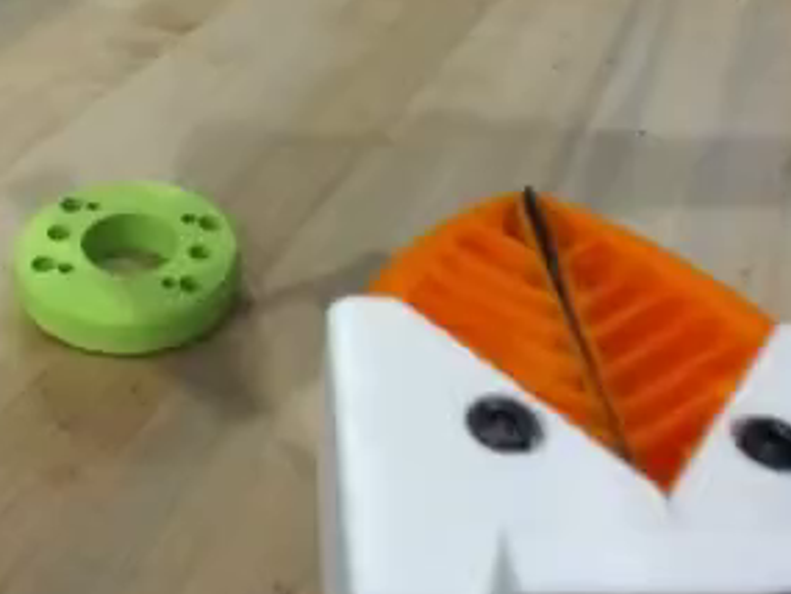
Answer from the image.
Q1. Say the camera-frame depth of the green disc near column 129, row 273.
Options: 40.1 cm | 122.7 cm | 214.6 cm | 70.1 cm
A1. 40.1 cm

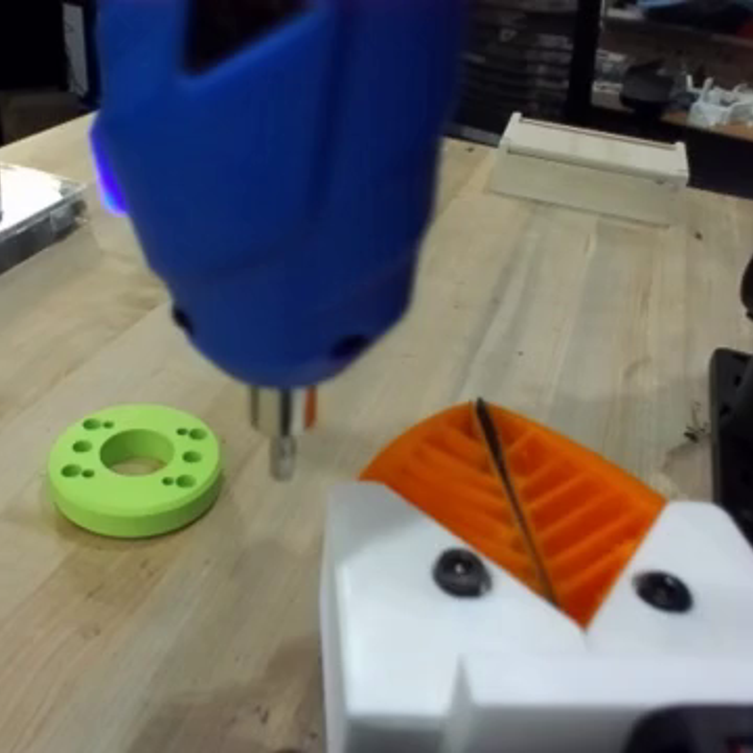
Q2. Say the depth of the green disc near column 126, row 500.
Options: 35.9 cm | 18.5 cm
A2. 35.9 cm

